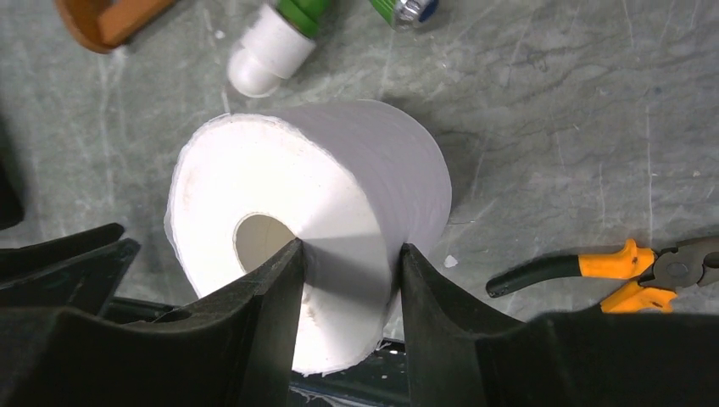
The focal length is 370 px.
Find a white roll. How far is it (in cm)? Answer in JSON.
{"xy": [326, 174], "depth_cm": 13.0}
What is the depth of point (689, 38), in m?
0.177
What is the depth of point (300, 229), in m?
0.142
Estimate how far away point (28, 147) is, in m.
0.436
